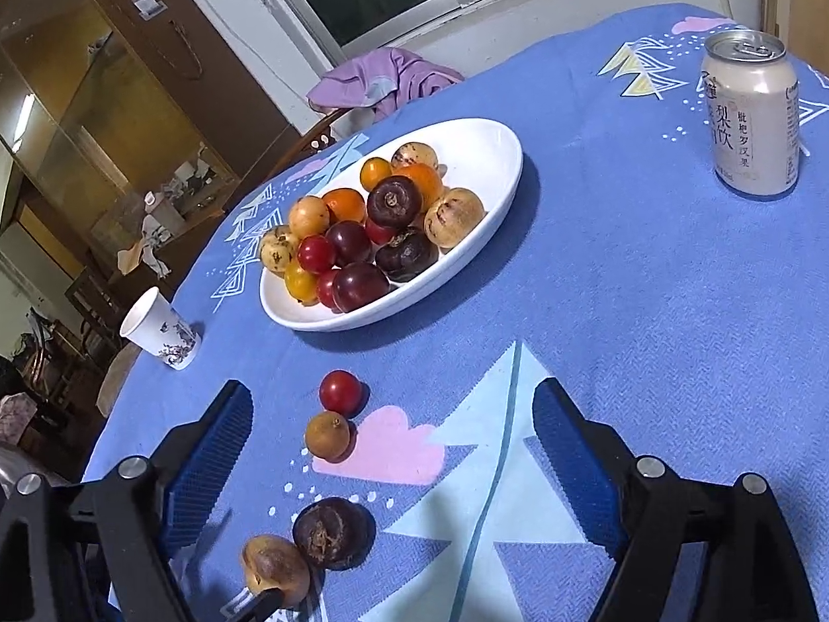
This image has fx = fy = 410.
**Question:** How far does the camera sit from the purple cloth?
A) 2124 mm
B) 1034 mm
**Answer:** B) 1034 mm

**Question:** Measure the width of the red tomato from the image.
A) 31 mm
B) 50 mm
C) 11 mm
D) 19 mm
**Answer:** A) 31 mm

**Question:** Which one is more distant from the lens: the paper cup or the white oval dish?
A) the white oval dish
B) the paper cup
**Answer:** B) the paper cup

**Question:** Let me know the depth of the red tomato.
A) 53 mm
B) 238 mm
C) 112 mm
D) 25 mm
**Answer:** B) 238 mm

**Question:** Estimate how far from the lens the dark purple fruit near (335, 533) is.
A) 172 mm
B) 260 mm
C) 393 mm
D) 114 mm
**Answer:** A) 172 mm

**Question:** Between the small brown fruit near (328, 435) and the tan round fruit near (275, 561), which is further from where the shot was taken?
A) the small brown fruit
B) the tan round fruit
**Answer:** A) the small brown fruit

